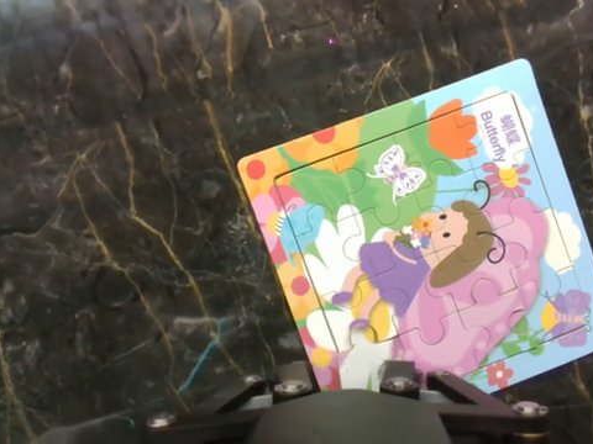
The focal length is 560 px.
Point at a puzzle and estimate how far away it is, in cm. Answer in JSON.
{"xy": [416, 211], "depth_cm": 26.7}
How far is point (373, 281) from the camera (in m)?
0.266
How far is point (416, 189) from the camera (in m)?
0.267
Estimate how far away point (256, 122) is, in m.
0.260
